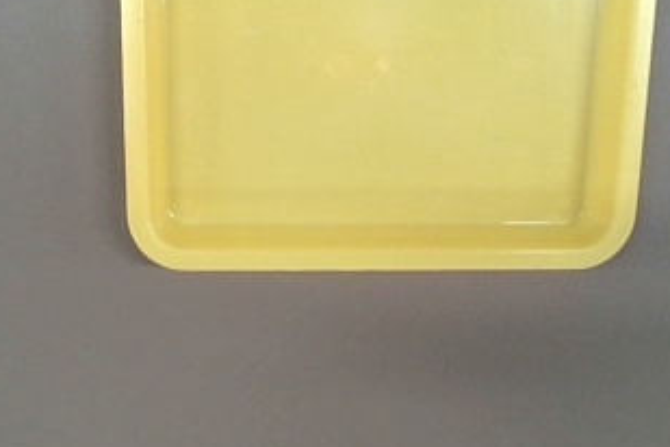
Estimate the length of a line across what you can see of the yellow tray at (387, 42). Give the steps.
Real size ≈ 33.1 cm
Edges: (124, 55), (649, 55)
Apparent size = 649 - 124 = 525 px
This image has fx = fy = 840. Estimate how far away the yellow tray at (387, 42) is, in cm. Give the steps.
Distance = focal length · real size / apparent size = 840 · 33.1 / 525 = 53.0 cm
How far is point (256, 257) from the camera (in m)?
0.55
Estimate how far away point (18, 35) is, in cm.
54.2
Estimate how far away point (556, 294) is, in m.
0.59
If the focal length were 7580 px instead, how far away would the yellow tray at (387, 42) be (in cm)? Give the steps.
Distance = focal length · real size / apparent size = 7580 · 33.1 / 525 = 477.9 cm
